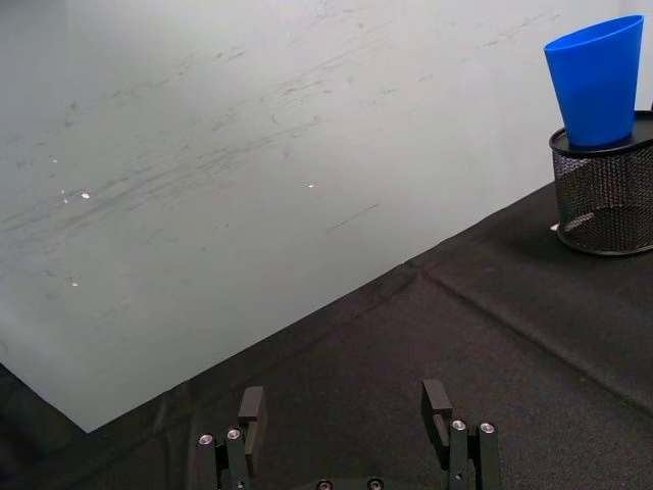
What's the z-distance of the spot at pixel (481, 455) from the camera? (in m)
About 0.13 m from the camera.
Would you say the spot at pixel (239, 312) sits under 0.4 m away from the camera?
no
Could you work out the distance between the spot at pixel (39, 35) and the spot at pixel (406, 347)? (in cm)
Somewhere around 60 cm.
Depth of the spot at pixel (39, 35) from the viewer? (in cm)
The spot at pixel (39, 35) sits about 52 cm away.
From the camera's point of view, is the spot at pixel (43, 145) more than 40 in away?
no
